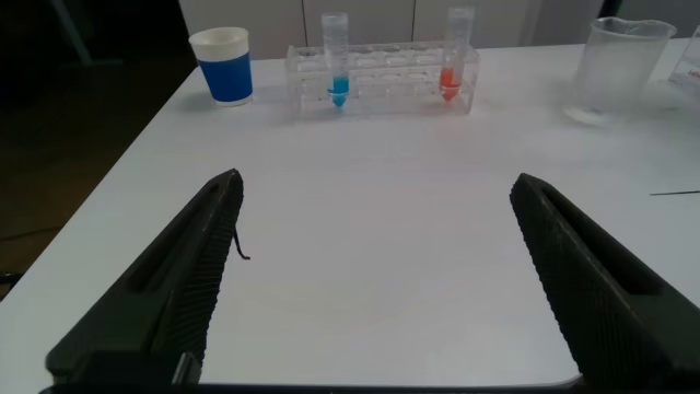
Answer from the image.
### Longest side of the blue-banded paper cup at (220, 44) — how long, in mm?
104 millimeters

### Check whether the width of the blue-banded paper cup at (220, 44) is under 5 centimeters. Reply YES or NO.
NO

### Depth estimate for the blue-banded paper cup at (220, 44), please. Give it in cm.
44.3 centimeters

